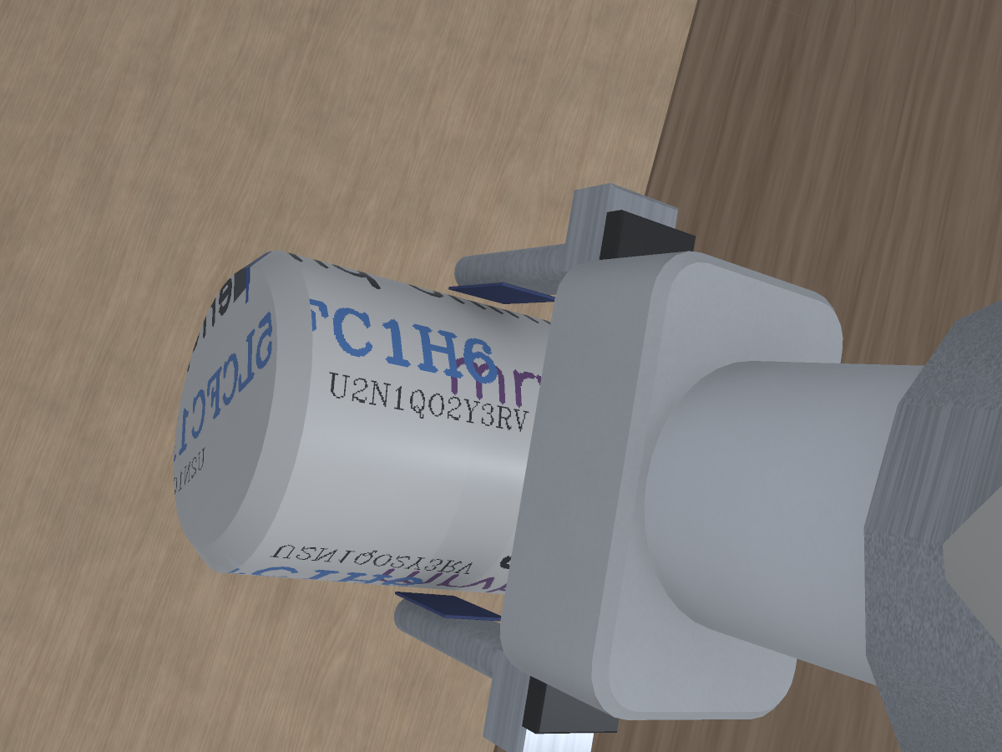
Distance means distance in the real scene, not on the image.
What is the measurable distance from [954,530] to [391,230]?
1366mm

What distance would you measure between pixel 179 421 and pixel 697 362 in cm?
16.2

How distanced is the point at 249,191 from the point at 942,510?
144.3cm

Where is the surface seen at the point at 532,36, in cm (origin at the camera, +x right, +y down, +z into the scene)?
(4.7, -50.7, 150.5)

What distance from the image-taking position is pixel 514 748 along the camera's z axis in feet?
0.708

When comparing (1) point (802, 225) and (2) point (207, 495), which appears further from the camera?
(1) point (802, 225)

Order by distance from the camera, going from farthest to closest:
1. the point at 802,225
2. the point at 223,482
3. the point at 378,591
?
the point at 378,591 > the point at 802,225 > the point at 223,482

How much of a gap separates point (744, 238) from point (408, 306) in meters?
0.421

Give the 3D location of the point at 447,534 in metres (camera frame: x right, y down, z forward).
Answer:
(-0.013, 0.040, 0.254)

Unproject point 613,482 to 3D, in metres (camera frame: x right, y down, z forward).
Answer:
(0.020, 0.019, 0.180)

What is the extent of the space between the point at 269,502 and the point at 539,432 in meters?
0.068

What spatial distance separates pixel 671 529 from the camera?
16.9cm

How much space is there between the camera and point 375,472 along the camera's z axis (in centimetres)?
23.6

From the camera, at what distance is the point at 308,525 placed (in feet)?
0.770

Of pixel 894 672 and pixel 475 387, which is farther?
pixel 475 387

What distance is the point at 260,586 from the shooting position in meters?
1.341

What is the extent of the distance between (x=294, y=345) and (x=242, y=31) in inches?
56.65

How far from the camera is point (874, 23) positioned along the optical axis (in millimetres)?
661

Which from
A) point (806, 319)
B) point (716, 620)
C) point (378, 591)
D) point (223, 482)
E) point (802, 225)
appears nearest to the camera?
point (716, 620)

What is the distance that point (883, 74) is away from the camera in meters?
0.652

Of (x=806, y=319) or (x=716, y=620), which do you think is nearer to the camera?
(x=716, y=620)

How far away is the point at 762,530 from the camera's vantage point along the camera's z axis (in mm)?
152

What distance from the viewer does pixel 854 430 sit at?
0.145 m
